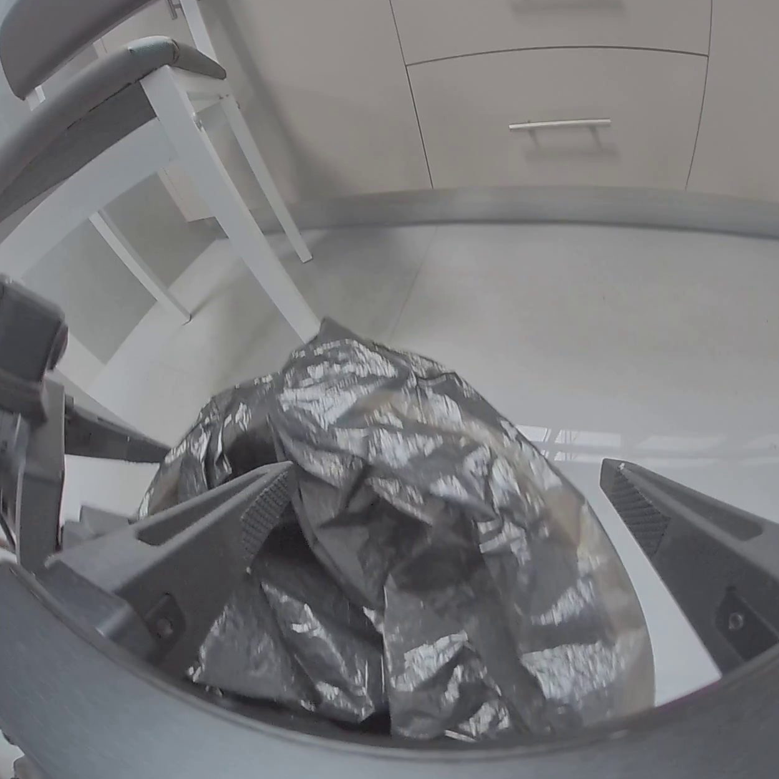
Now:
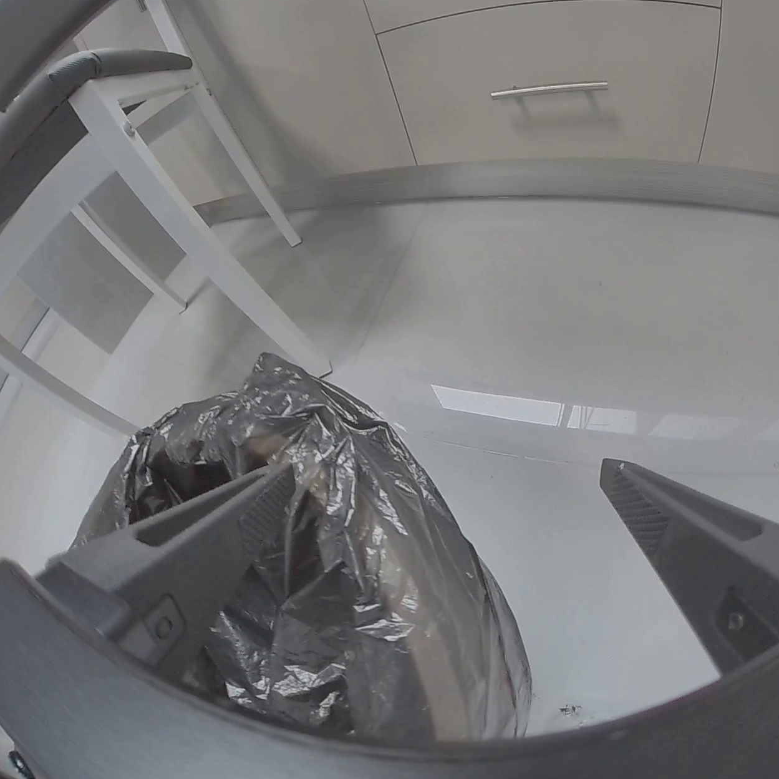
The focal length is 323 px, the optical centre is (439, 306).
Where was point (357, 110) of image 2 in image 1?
[380, 134]
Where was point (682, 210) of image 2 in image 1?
[671, 233]
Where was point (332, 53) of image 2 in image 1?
[362, 79]
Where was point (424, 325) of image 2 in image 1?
[443, 335]
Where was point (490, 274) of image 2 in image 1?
[502, 290]
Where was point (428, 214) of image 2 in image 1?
[439, 236]
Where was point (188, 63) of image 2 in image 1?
[223, 73]
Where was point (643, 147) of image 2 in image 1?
[638, 177]
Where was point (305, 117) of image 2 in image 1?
[327, 138]
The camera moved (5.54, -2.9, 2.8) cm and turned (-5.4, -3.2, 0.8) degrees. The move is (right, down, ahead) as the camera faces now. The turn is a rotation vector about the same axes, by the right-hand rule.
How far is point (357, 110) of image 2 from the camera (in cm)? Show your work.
Match in image 1: (380, 134)
Lens distortion: too large to triangulate
Estimated depth ~ 47.5 cm
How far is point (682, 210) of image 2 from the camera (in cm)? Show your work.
Match in image 1: (671, 233)
Lens distortion: too large to triangulate
Estimated depth ~ 47.9 cm
